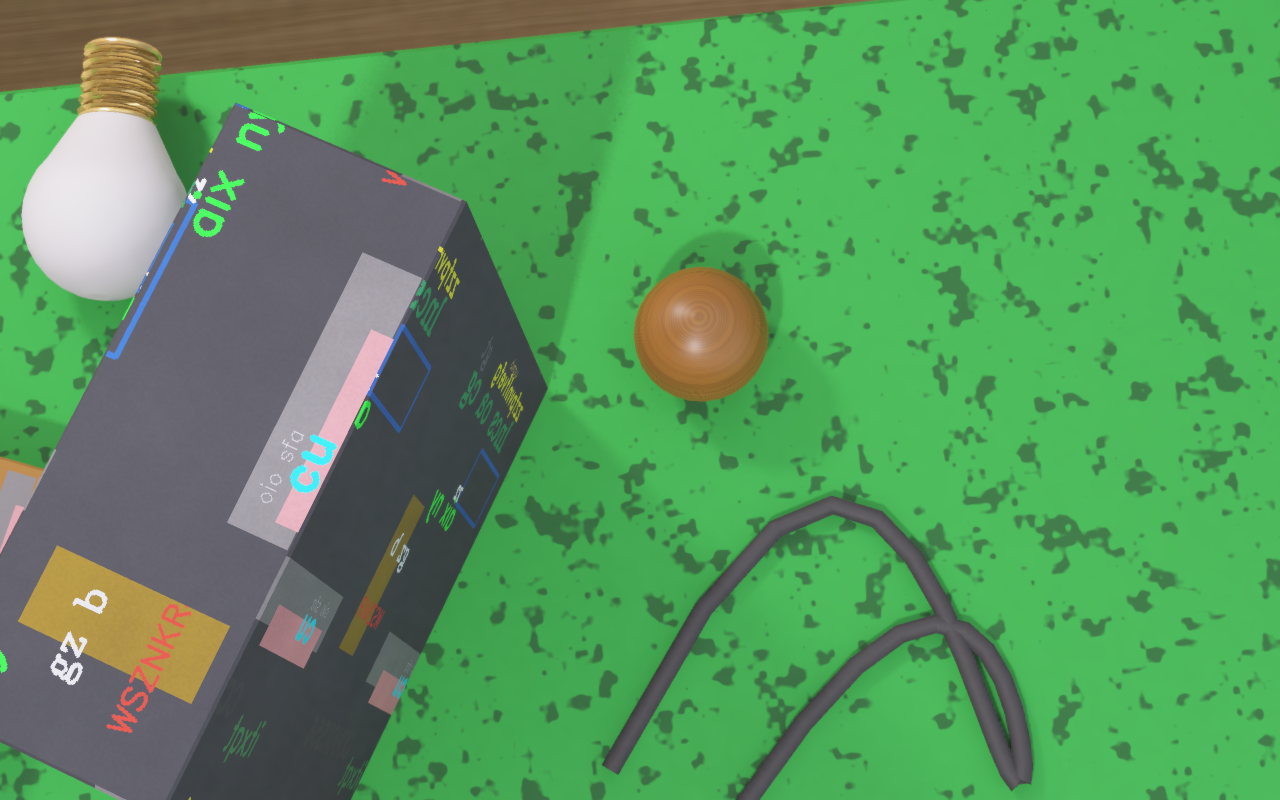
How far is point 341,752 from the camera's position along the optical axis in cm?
66.6

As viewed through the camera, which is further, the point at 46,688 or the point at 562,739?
the point at 562,739

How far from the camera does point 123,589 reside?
1.723 ft

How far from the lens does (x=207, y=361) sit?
1.761ft

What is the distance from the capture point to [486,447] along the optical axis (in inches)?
26.82

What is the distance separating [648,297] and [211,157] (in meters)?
0.193

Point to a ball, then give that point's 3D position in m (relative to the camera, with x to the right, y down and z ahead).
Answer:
(701, 334), at (0.019, -0.020, 0.692)

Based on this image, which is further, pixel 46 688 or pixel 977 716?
pixel 977 716

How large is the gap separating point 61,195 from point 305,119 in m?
0.094

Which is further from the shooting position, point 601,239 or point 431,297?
point 601,239

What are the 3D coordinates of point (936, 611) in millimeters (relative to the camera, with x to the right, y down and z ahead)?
(93, 66, 705)

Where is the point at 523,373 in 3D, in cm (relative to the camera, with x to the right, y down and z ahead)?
(-3.6, -0.8, 68.8)

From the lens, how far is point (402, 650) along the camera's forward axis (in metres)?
0.688

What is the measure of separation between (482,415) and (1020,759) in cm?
19.8

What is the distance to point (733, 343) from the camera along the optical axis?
694 mm

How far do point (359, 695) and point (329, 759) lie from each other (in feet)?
0.067

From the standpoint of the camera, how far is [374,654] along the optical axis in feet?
2.143

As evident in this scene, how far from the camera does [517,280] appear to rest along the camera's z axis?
0.743 meters
